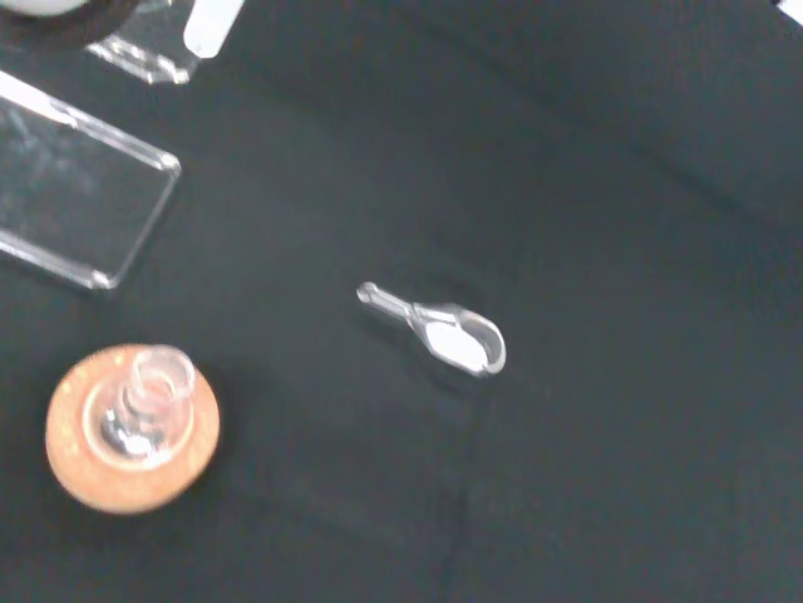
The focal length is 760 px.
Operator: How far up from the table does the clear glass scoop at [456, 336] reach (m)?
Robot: It's 0.019 m tall.
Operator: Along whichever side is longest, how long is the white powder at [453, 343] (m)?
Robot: It comes to about 0.048 m.
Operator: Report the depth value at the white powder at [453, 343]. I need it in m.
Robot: The white powder at [453, 343] sits about 0.507 m away.
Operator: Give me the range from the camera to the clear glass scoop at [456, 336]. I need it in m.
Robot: 0.507 m.
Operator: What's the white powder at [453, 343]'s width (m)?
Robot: 0.022 m wide.
